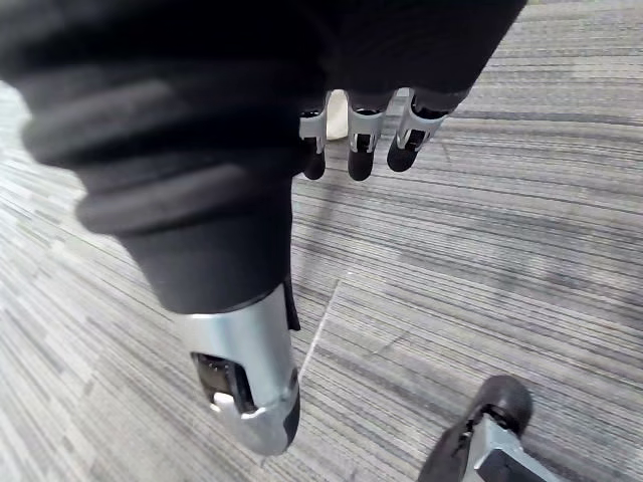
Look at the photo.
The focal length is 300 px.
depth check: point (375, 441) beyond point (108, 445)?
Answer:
No
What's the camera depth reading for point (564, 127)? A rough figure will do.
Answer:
441 mm
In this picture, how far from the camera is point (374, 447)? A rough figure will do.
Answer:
428 mm
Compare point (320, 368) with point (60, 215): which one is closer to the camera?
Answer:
Point (320, 368)
